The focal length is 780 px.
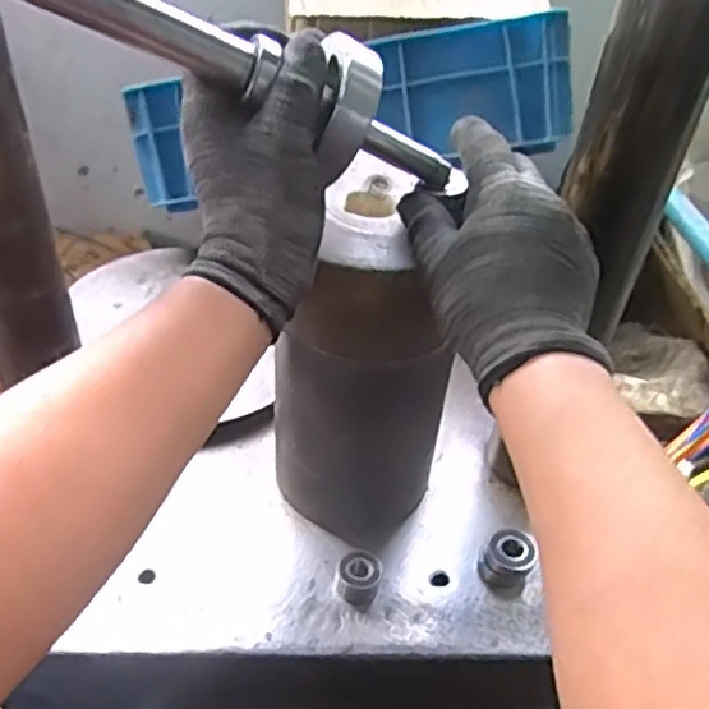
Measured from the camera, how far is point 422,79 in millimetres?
790

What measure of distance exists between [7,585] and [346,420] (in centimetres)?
29.1

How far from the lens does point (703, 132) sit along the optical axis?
118.7cm

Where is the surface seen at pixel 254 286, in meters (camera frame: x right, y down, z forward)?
(-0.051, -0.034, 0.403)

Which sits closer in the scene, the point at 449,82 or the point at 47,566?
the point at 47,566

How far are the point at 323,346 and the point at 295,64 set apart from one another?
0.169m

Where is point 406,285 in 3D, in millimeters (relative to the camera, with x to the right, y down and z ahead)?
(31, -40, 472)

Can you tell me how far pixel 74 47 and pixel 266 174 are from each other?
80.1cm

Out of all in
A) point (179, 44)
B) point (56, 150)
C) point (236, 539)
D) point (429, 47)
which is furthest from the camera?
point (56, 150)

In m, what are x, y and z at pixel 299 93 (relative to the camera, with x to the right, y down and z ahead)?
(-0.028, -0.130, 0.410)

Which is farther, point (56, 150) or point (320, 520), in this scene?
point (56, 150)

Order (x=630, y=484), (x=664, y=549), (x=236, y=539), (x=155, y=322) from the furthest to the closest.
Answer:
(x=236, y=539) > (x=155, y=322) > (x=630, y=484) > (x=664, y=549)

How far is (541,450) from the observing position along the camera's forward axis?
1.149 ft

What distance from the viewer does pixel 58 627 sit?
1.059 ft

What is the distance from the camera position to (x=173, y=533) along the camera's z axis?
0.612 meters

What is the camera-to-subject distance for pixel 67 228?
1.165 metres

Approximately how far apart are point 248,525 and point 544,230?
0.344m

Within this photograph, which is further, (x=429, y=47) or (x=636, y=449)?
(x=429, y=47)

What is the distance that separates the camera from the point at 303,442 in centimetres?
57.5

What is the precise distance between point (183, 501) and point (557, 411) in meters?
0.374

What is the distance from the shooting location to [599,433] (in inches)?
13.41

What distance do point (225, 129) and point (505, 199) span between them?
0.150 meters

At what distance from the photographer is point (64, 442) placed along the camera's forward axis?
31.2 centimetres
